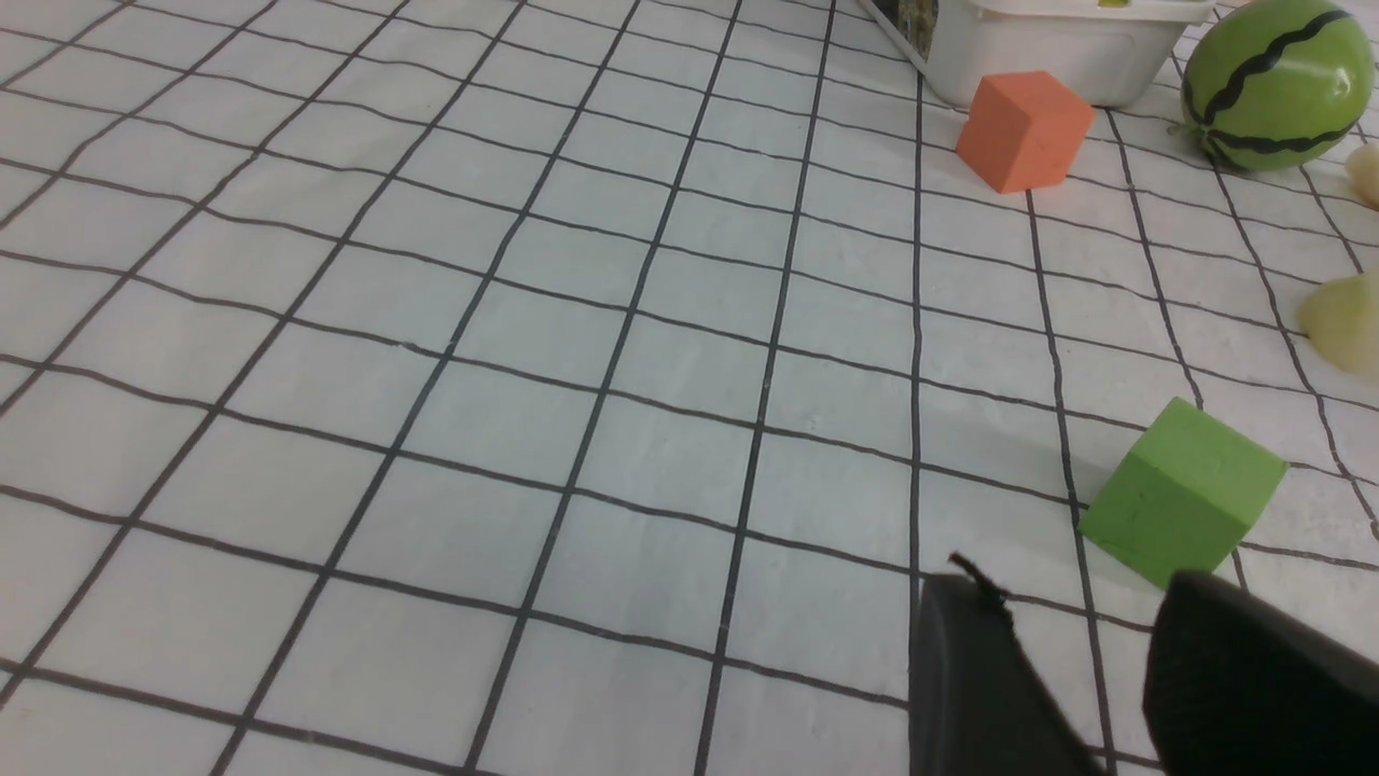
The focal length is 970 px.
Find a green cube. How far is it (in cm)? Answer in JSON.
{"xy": [1179, 495], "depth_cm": 25.7}
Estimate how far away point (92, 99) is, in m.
0.350
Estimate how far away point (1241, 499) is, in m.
0.255
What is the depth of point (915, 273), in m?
0.366
